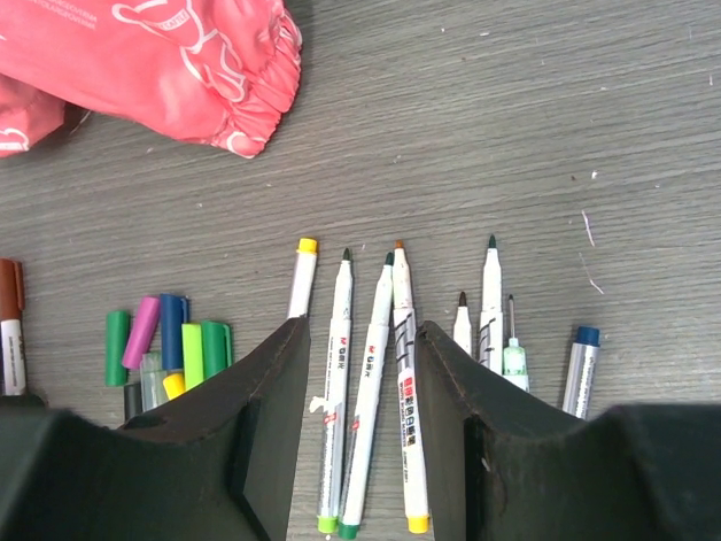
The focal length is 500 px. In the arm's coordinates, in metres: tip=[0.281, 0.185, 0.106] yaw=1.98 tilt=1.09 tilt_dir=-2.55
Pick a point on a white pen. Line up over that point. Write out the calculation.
White pen: pixel (369, 388)
Spot straight below the gripper: (422, 343)
Offset right in the picture: about -0.025 m
Offset up in the picture: about -0.022 m
Picture right, in the arm's axes = (cos(yaw), sin(yaw)) = (cos(1.98), sin(1.98)) = (-0.398, 0.917)
Picture up, in the arm's axes = (-sin(yaw), cos(yaw)) = (-0.917, -0.398)
Move = offset right * picture right + offset up * picture up = -0.025 * (-0.398, 0.917) + (-0.022) * (-0.917, -0.398) = (0.030, -0.014) m
New position = tip + move = (0.281, 0.185) + (0.030, -0.014) = (0.311, 0.171) m
Distance to move = sqrt(0.030^2 + (-0.014)^2) = 0.033 m
Lined up before the move (within 0.02 m)? 0.033 >= 0.02, so no
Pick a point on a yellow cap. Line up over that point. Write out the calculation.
Yellow cap: pixel (308, 245)
Spot straight below the gripper: (422, 343)
Offset right in the picture: about -0.055 m
Offset up in the picture: about 0.049 m
Picture right, in the arm's axes = (cos(yaw), sin(yaw)) = (cos(1.98), sin(1.98)) = (-0.398, 0.917)
Picture up, in the arm's axes = (-sin(yaw), cos(yaw)) = (-0.917, -0.398)
Move = offset right * picture right + offset up * picture up = -0.055 * (-0.398, 0.917) + 0.049 * (-0.917, -0.398) = (-0.023, -0.070) m
New position = tip + move = (0.281, 0.185) + (-0.023, -0.070) = (0.258, 0.115) m
Distance to move = sqrt((-0.023)^2 + (-0.070)^2) = 0.074 m
Lined up before the move (within 0.02 m)? 0.074 >= 0.02, so no
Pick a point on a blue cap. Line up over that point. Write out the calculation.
Blue cap: pixel (588, 334)
Spot straight below the gripper: (422, 343)
Offset right in the picture: about 0.073 m
Offset up in the picture: about 0.002 m
Picture right, in the arm's axes = (cos(yaw), sin(yaw)) = (cos(1.98), sin(1.98)) = (-0.398, 0.917)
Picture up, in the arm's axes = (-sin(yaw), cos(yaw)) = (-0.917, -0.398)
Move = offset right * picture right + offset up * picture up = 0.073 * (-0.398, 0.917) + 0.002 * (-0.917, -0.398) = (-0.031, 0.066) m
New position = tip + move = (0.281, 0.185) + (-0.031, 0.066) = (0.250, 0.251) m
Distance to move = sqrt((-0.031)^2 + 0.066^2) = 0.073 m
Lined up before the move (within 0.02 m)? 0.073 >= 0.02, so no
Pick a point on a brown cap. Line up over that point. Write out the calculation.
Brown cap: pixel (7, 268)
Spot straight below the gripper: (422, 343)
Offset right in the picture: about -0.261 m
Offset up in the picture: about 0.048 m
Picture right, in the arm's axes = (cos(yaw), sin(yaw)) = (cos(1.98), sin(1.98)) = (-0.398, 0.917)
Picture up, in the arm's axes = (-sin(yaw), cos(yaw)) = (-0.917, -0.398)
Move = offset right * picture right + offset up * picture up = -0.261 * (-0.398, 0.917) + 0.048 * (-0.917, -0.398) = (0.060, -0.258) m
New position = tip + move = (0.281, 0.185) + (0.060, -0.258) = (0.341, -0.073) m
Distance to move = sqrt(0.060^2 + (-0.258)^2) = 0.265 m
Lined up before the move (within 0.02 m)? 0.265 >= 0.02, so no
